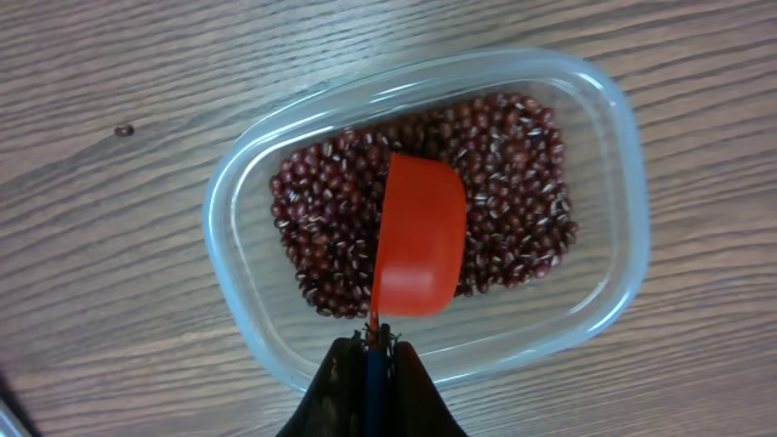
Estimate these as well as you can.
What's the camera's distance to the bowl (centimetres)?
23.6
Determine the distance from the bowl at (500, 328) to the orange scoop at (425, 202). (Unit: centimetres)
13.0
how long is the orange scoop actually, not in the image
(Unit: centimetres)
6.0
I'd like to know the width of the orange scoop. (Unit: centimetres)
3.2
